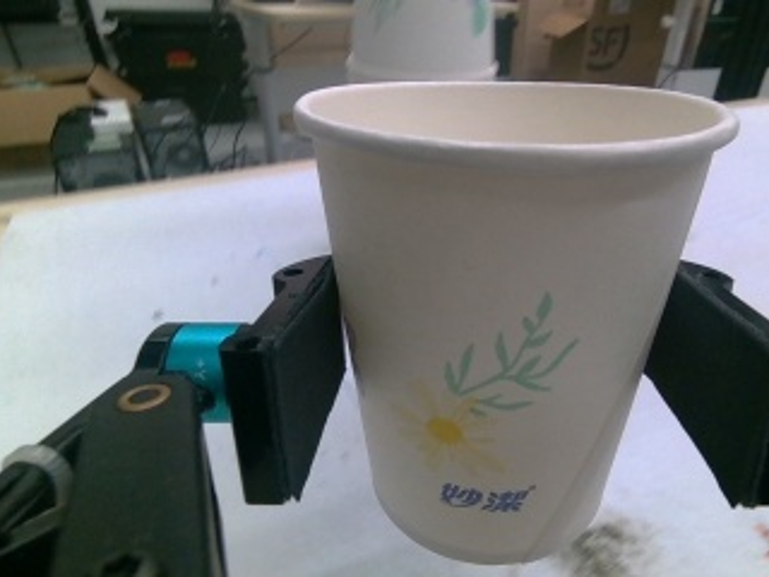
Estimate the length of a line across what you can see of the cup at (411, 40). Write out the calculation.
Physical span ≈ 6.3 cm
Opposite edges: (352, 40), (491, 40)
Apparent span = 491 - 352 = 139 px
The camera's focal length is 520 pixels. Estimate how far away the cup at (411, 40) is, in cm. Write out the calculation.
Depth = focal length · physical span / apparent span = 520 · 6.3 / 139 = 23.6 cm
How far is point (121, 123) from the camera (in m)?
1.287
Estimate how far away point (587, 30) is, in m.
2.393
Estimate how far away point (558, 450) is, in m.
0.085
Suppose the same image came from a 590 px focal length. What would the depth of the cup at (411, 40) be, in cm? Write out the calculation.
Depth = focal length · physical span / apparent span = 590 · 6.3 / 139 = 26.7 cm
